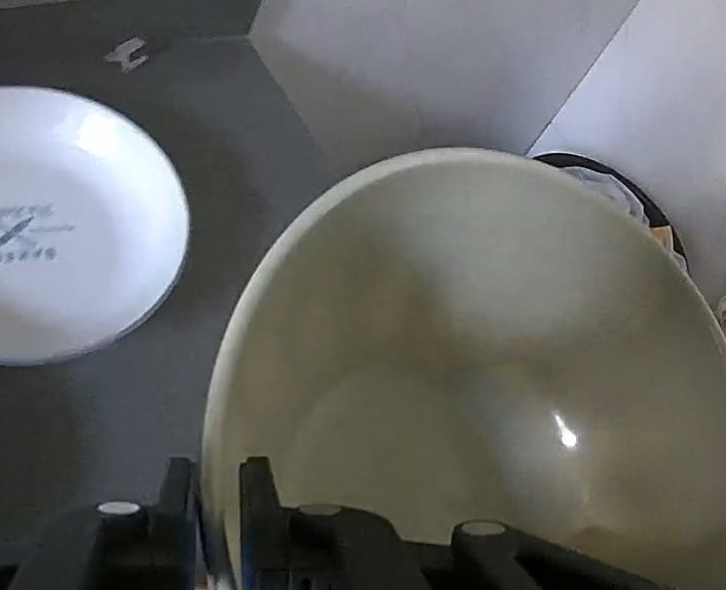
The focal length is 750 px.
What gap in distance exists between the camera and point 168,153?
43.9 centimetres

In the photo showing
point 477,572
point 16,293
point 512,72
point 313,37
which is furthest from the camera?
point 512,72

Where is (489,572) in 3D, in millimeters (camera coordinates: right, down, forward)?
(16, 33, 85)

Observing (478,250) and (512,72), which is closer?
(478,250)

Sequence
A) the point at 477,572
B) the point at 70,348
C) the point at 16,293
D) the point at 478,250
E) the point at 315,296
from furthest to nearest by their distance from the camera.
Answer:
the point at 16,293 → the point at 70,348 → the point at 478,250 → the point at 315,296 → the point at 477,572

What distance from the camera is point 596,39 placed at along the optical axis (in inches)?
34.21

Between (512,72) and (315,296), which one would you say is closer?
(315,296)

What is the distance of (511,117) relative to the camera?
928 millimetres

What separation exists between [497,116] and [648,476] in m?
0.762

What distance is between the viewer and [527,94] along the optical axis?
0.894m

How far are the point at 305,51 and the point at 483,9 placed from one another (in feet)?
0.662

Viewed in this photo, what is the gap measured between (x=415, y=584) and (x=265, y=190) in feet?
1.282

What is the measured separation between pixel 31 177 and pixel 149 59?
143mm

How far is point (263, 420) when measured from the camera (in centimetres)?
16.9

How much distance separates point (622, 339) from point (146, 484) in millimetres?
223

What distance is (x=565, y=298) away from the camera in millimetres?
204

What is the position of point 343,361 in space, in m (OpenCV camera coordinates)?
(-0.005, 0.018, 0.198)

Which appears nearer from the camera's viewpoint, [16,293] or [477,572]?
[477,572]

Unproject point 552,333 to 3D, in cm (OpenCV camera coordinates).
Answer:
(5.5, 1.1, 20.9)

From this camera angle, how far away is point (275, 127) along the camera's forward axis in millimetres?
489

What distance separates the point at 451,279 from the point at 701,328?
0.072 meters

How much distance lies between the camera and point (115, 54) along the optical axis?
1.520 feet

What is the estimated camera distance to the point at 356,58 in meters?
0.662
